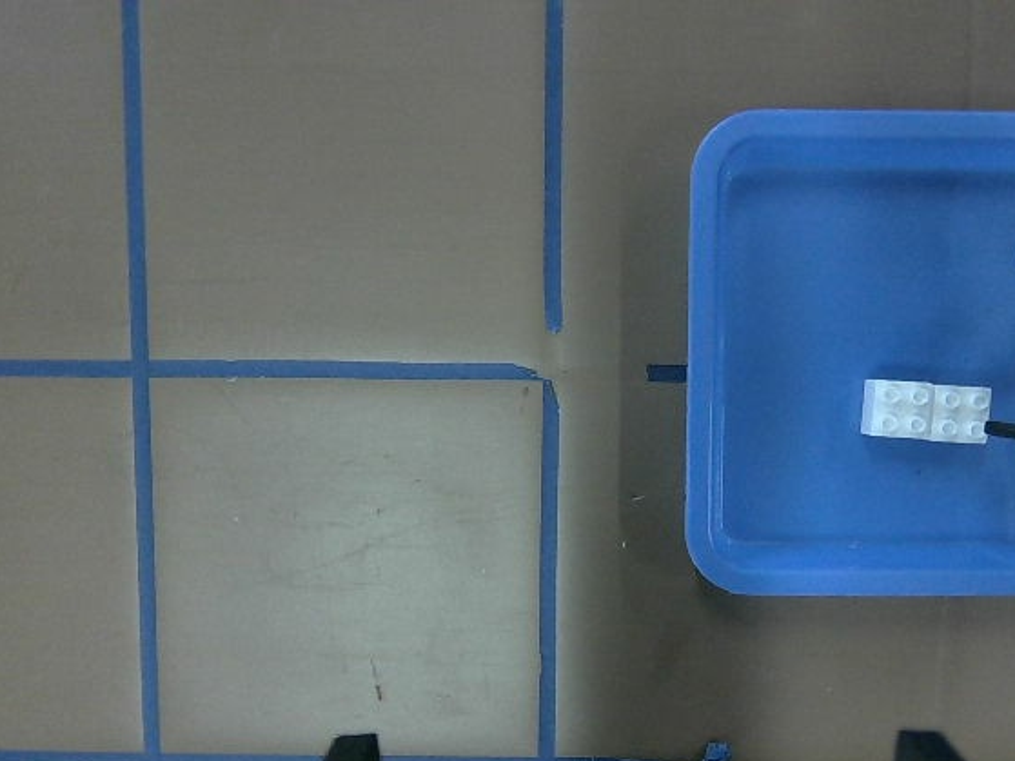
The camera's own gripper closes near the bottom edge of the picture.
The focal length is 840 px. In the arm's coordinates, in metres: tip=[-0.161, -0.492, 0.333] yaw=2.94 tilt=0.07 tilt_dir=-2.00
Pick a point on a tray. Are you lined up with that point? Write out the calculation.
Tray: pixel (856, 237)
Going straight down, the gripper lands at: (594, 508)
Gap right in the picture ~ 0.155 m
Gap up in the picture ~ 0.155 m
Picture right, in the arm's axes = (cos(yaw), sin(yaw)) = (cos(2.94), sin(2.94)) = (-0.980, 0.200)
Picture up, in the arm's axes = (-sin(yaw), cos(yaw)) = (-0.200, -0.980)
Move = gap right * picture right + gap up * picture up = 0.155 * (-0.980, 0.200) + 0.155 * (-0.200, -0.980) = (-0.183, -0.121) m
New position = tip + move = (-0.161, -0.492) + (-0.183, -0.121) = (-0.344, -0.613) m
Length of the move = sqrt((-0.183)**2 + (-0.121)**2) = 0.219 m
Lined up (within 0.02 m)? 0.219 >= 0.02, so no
